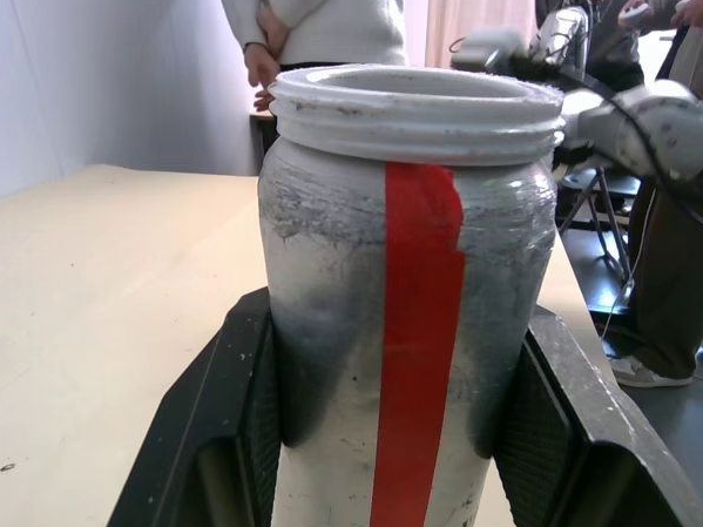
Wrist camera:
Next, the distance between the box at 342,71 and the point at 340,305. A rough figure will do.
This photo doesn't show any box.
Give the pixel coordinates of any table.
149,304
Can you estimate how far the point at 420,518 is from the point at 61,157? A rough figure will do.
89 cm
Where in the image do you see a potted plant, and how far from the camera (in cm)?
I can't see the potted plant here.
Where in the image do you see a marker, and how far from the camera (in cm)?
I can't find the marker in this picture.
